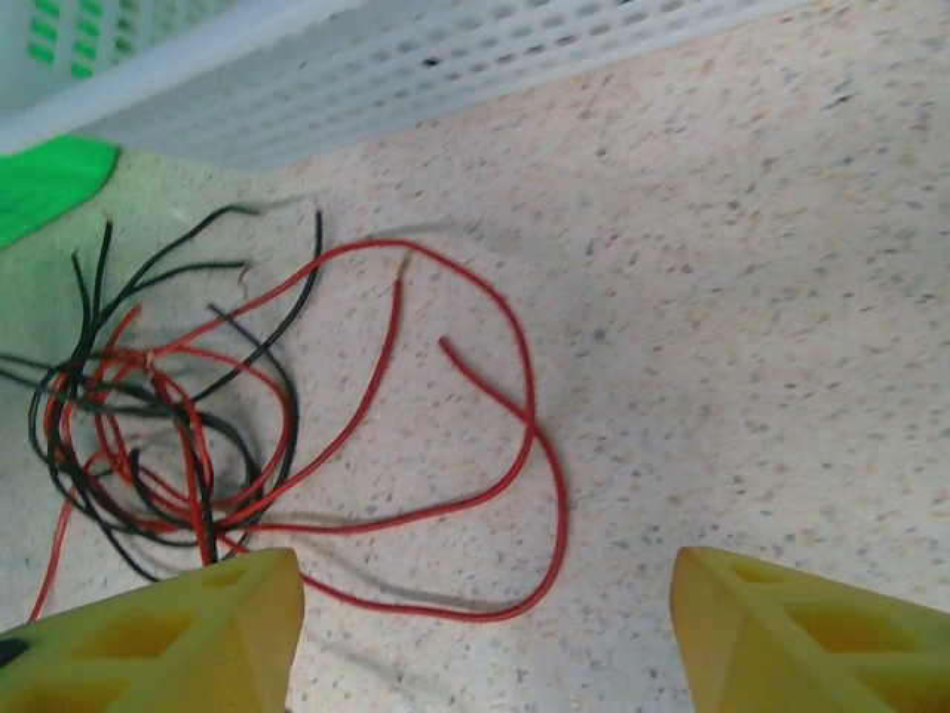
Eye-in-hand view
- How far away is the white basket located at (x=229, y=82) from the hand's fingertips? (in cm) Just the number.
= 17.4
- How far does the green basket located at (x=48, y=178) sit to either side of the jaws? (in cm) Just the number. Positive means right.
= -24.1
- To point directly at the green basket located at (x=48, y=178), which way does the arm need to shift in the wrist camera view, upward or downward?
= up
- would 40 cm of forward travel leave the gripper short of the green basket located at (x=48, y=178)
= no
